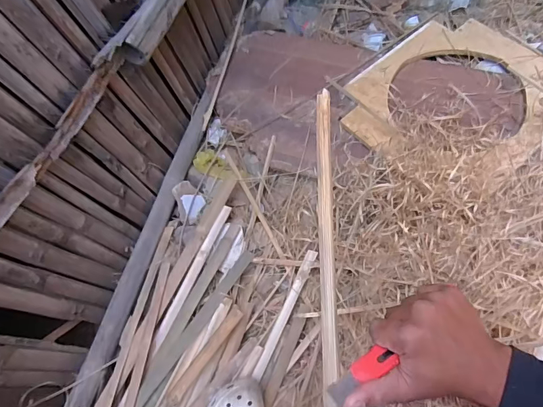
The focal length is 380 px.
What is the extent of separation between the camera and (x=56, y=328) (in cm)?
76.0

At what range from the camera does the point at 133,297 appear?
82.3 centimetres

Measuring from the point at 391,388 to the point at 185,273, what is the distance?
604 mm

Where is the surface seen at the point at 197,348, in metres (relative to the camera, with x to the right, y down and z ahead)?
(-0.135, 0.280, 0.753)

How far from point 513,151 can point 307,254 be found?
49.9cm

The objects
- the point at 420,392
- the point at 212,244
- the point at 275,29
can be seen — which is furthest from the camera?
the point at 275,29

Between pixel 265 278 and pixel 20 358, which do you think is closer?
pixel 20 358

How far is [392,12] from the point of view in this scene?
1.088 metres

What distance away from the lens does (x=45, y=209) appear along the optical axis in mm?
701

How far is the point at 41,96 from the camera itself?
2.189 ft

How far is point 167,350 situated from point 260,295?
0.202 m

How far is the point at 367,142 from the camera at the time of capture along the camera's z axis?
869mm

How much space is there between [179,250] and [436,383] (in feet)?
2.192

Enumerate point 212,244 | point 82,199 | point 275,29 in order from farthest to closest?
point 275,29 → point 212,244 → point 82,199

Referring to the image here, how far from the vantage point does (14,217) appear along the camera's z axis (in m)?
0.657

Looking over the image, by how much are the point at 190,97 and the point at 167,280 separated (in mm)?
489

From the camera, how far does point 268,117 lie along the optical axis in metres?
0.975

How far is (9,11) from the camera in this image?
0.612m

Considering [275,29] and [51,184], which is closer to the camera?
[51,184]

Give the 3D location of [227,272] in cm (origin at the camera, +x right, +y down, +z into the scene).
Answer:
(-8.6, 14.6, 82.5)

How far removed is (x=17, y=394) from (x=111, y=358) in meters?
0.140

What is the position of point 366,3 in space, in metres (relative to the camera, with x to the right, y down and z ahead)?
(0.292, -0.607, 1.116)

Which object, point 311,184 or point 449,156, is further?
point 311,184
